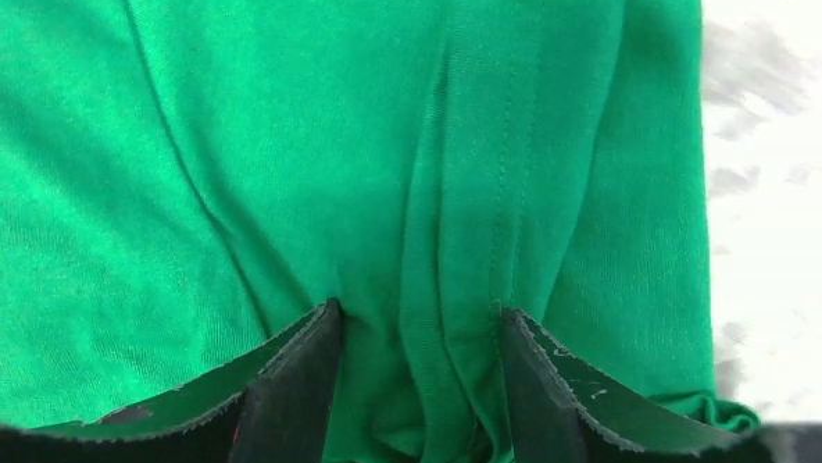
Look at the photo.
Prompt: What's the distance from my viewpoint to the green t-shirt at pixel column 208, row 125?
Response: The depth is 139 mm.

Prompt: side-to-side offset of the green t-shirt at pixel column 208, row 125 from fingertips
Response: Just about 55 mm left.

